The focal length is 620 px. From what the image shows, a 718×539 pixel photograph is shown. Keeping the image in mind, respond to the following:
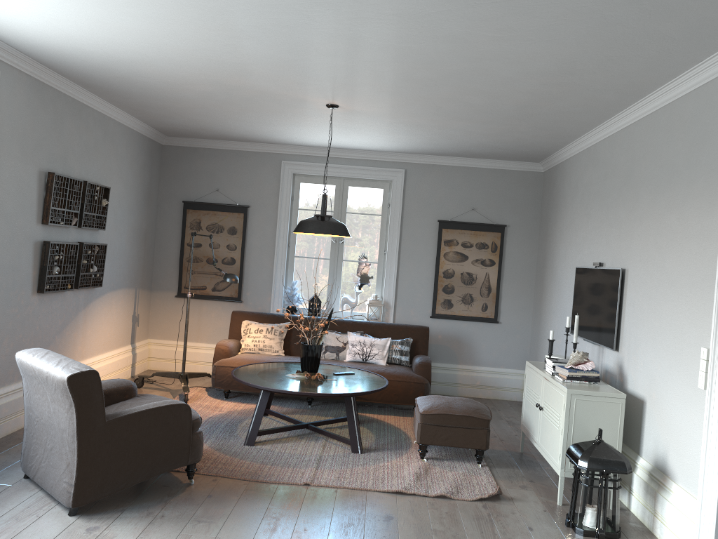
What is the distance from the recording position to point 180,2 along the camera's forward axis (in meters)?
3.20

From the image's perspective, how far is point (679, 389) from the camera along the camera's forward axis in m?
3.61

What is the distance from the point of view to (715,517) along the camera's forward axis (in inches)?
122

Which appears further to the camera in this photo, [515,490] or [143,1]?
[515,490]

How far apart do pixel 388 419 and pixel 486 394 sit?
1.79m

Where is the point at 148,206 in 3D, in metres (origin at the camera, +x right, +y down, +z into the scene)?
(-2.39, -0.67, 7.05)

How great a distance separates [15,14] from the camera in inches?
141

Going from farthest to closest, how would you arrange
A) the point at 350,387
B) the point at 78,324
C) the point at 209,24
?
1. the point at 78,324
2. the point at 350,387
3. the point at 209,24

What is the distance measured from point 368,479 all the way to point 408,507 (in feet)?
1.51

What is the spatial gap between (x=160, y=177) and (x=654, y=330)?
559cm

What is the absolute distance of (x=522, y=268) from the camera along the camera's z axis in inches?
283

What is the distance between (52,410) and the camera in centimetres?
347

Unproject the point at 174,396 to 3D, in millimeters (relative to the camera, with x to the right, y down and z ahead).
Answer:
(-1813, 1289, 6103)

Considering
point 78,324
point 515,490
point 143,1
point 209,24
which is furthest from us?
point 78,324

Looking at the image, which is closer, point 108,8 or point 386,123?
point 108,8

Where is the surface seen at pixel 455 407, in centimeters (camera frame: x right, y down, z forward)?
(73, 107, 470)

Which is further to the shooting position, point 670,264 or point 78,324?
point 78,324

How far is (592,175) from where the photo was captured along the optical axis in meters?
5.46

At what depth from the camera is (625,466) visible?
3548 millimetres

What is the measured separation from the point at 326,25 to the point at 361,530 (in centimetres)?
277

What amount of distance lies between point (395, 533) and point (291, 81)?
3.09 metres

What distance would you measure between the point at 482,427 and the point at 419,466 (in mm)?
553

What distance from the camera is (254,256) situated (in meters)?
7.30
